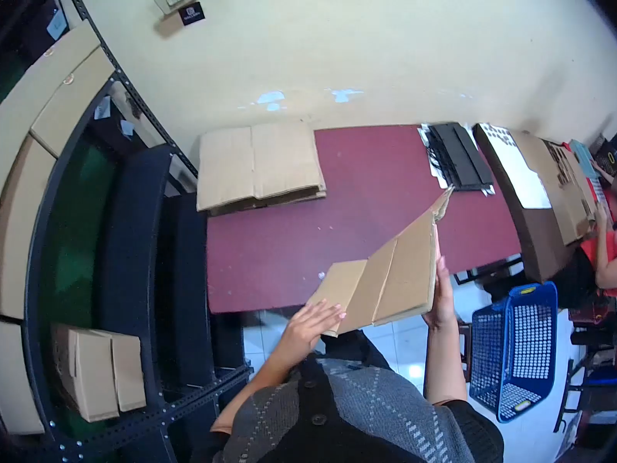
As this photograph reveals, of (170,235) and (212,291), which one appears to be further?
(170,235)

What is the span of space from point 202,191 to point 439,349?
754 millimetres

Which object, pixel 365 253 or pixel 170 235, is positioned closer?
pixel 365 253

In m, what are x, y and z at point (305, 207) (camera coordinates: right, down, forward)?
(-0.010, -0.078, 0.771)

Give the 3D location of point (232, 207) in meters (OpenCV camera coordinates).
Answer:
(-0.253, -0.080, 0.760)

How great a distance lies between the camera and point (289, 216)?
0.76 metres

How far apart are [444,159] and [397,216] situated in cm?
34.8

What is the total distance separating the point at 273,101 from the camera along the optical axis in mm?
729

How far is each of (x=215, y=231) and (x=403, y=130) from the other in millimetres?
845

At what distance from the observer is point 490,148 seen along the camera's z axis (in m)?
0.81

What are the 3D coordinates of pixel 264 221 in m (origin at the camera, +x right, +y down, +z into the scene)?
(-0.143, -0.032, 0.755)

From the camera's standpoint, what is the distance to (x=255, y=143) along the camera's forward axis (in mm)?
768

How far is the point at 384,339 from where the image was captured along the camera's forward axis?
1.23 metres

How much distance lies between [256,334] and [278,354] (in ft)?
3.47

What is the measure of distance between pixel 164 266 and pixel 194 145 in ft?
1.71

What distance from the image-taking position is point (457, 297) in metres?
1.37

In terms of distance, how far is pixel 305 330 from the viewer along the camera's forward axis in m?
0.40

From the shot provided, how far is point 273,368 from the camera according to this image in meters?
0.38

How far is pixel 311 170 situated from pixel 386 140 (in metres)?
0.37

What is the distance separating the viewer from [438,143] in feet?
2.69
